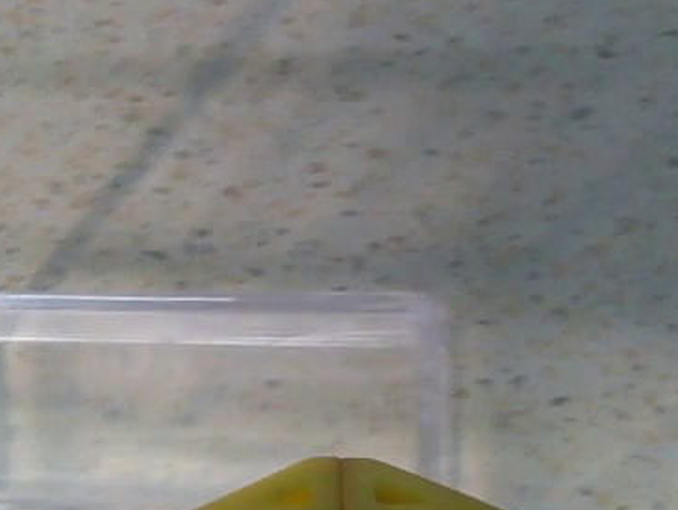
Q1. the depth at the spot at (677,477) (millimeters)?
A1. 151mm

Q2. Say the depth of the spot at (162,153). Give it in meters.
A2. 0.16m

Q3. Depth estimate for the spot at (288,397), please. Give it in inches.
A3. 6in

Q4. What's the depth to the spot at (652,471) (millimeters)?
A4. 151mm

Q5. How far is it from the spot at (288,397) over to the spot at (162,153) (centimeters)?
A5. 6cm

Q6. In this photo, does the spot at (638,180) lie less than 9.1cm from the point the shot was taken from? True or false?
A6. False

